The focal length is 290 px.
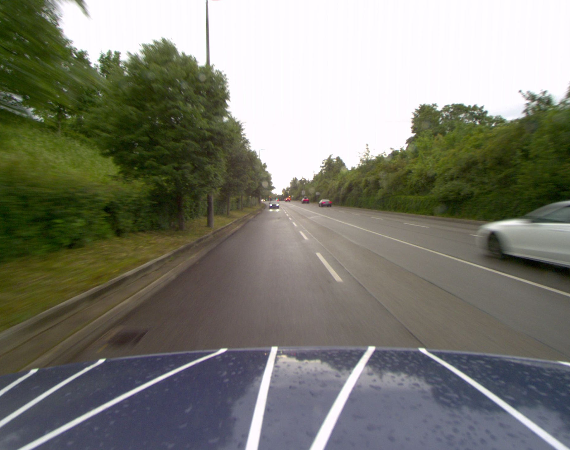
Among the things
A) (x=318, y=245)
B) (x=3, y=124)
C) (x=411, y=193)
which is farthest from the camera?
(x=411, y=193)

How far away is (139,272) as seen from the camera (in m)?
5.78

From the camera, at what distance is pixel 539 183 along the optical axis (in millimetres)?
12264

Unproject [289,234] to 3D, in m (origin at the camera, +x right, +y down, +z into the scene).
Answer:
(0.19, 0.40, 13.74)

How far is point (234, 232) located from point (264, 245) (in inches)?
146

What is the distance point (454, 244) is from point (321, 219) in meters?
12.3

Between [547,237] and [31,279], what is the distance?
30.6ft

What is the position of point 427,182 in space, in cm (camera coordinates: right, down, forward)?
(1167, -355, 2388)

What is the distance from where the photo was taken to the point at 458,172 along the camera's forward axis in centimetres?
1777

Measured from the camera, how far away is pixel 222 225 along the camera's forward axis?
16.2 metres

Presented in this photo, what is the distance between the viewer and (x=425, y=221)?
1817cm

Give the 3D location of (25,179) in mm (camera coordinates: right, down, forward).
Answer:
(-4487, -790, 4762)

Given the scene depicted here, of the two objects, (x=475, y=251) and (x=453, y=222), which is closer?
(x=475, y=251)

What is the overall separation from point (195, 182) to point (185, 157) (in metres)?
0.90

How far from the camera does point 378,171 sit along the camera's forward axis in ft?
117

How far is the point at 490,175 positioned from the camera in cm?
1681

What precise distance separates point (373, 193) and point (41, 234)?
34.0 m

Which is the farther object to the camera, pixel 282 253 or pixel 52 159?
pixel 52 159

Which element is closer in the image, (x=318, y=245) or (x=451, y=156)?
(x=318, y=245)

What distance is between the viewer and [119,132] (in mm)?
8874

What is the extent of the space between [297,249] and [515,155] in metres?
13.6

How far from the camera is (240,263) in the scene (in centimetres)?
792

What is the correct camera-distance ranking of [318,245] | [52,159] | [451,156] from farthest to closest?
[451,156], [52,159], [318,245]
